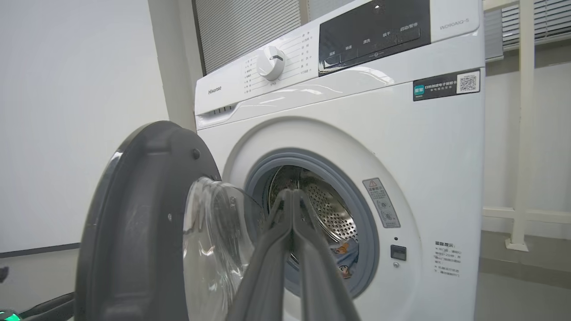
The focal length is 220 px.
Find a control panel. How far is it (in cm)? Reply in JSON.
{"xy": [374, 35], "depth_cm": 29.5}
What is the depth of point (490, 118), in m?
0.805
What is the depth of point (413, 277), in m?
0.322
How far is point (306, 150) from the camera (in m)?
0.401
